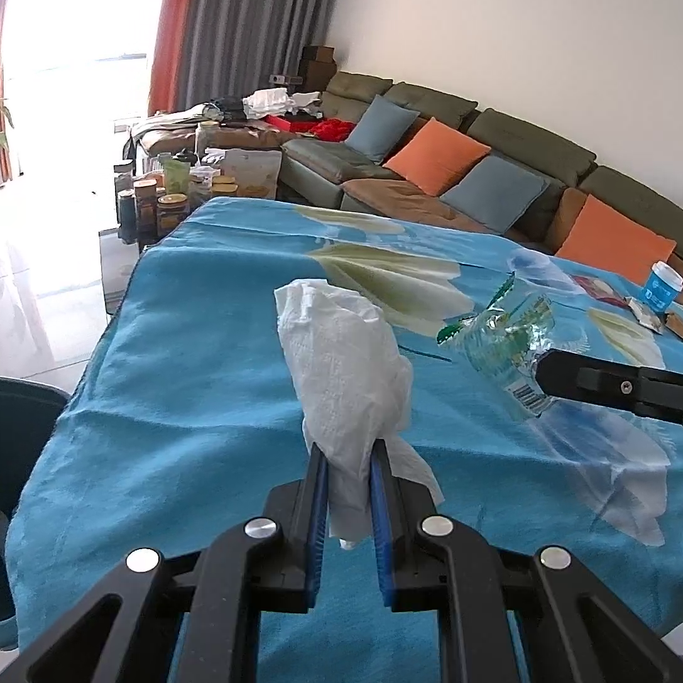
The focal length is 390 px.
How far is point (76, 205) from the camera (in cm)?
179.1
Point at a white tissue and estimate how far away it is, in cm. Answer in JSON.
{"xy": [349, 373], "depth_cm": 12.0}
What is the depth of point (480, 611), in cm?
5.2
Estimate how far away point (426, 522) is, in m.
0.078
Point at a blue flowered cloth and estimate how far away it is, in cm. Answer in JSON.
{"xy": [171, 442], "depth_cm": 15.2}
